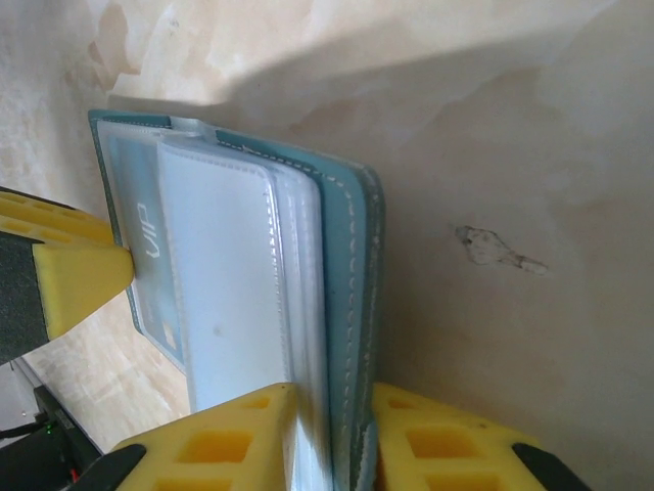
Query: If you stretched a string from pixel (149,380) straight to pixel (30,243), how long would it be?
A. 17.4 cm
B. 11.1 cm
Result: B
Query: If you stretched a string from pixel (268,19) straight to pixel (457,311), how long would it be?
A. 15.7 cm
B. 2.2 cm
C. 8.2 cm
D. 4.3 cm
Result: C
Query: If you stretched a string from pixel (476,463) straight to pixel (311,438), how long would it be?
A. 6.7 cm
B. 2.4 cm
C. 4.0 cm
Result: C
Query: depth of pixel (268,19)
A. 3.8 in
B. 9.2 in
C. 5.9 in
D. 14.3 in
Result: A
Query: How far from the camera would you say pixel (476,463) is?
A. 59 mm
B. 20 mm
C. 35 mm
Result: A
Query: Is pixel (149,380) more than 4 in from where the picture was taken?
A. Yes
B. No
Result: A
